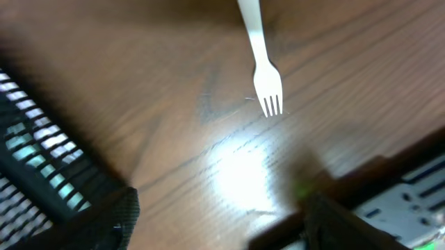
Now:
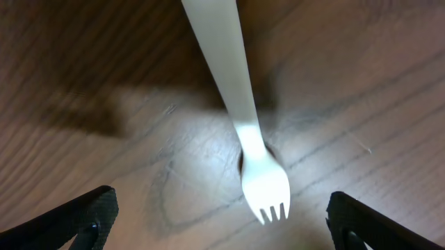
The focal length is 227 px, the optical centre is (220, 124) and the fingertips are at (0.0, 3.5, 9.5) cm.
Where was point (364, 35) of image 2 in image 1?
out of view
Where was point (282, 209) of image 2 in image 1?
[277, 99]
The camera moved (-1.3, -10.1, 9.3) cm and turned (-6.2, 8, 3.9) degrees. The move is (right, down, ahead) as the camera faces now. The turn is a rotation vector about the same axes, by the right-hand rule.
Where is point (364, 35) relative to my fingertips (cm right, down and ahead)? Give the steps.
Same point in image 1: out of view, so can't triangulate
Estimated depth ≈ 10.8 cm
Right of the camera ≈ 7.0 cm
Down from the camera ≈ -4.3 cm
Offset = (right, down, depth) − fingertips = (7.0, -4.3, 10.8) − (0.0, 3.5, 9.5) = (7.0, -7.8, 1.3) cm
Would closing now pinch that exact spot? no
